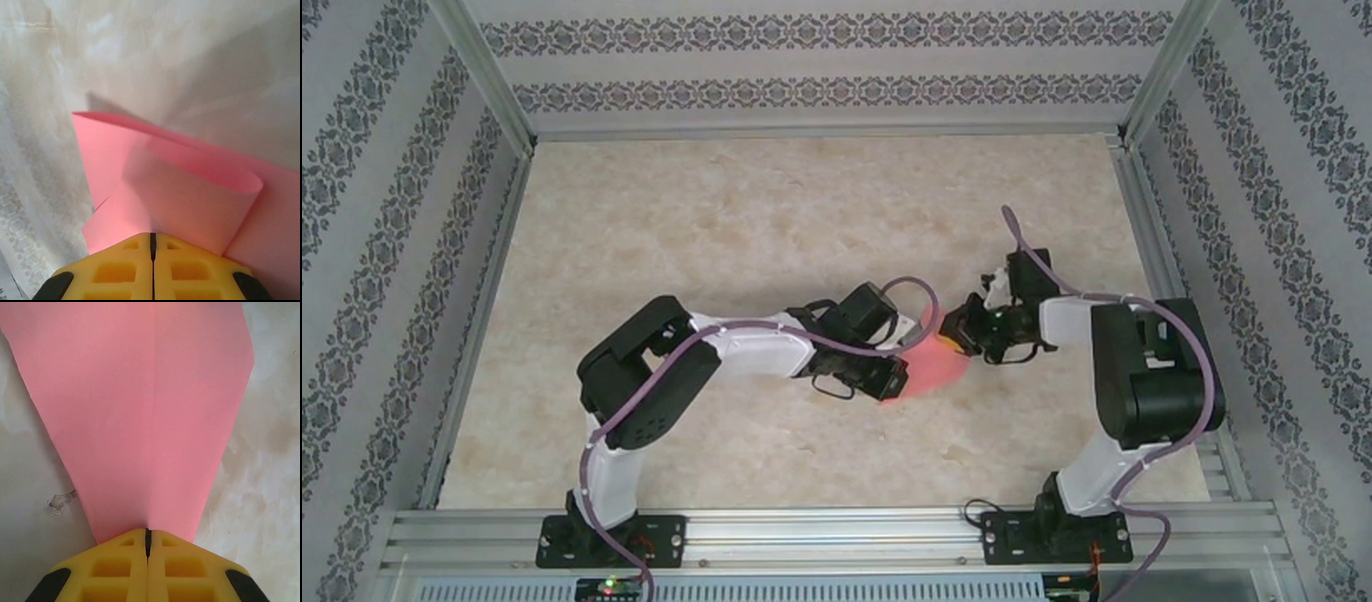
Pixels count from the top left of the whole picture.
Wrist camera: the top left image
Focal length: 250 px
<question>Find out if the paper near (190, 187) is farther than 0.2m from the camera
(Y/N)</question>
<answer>N</answer>
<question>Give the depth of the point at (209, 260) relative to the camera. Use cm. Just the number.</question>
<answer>6.9</answer>
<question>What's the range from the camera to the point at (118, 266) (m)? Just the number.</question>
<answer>0.071</answer>
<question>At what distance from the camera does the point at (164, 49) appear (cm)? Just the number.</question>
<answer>6.2</answer>
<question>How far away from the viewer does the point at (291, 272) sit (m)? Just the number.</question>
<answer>0.060</answer>
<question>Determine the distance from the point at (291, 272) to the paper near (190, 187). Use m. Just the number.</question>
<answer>0.033</answer>
